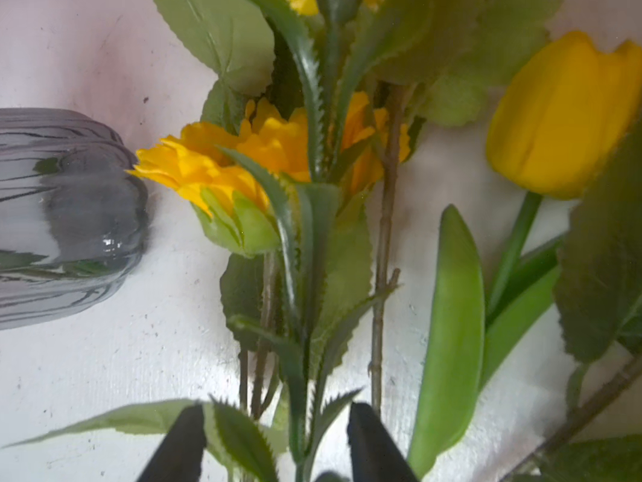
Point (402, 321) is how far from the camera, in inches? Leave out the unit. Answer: 7.0
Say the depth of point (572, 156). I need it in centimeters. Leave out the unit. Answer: 11.9
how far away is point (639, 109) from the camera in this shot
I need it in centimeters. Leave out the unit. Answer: 11.7
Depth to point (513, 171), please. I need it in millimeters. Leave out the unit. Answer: 130
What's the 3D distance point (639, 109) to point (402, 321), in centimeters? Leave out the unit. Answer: 10.4
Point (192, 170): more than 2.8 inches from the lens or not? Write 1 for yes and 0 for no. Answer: 1
